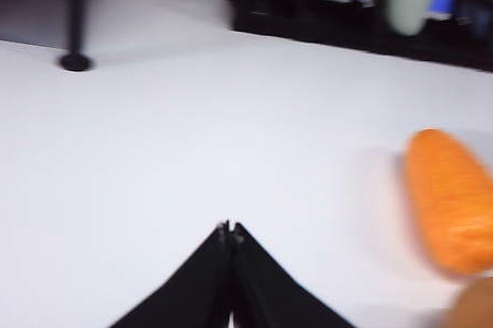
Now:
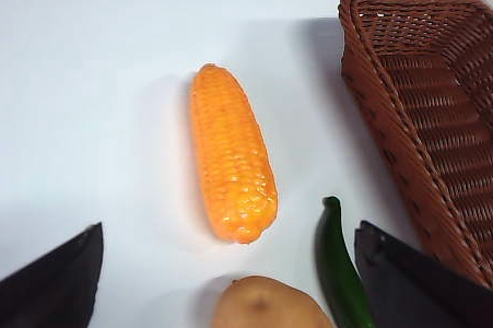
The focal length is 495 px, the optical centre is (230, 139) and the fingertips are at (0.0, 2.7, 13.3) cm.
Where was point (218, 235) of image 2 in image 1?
[443, 265]
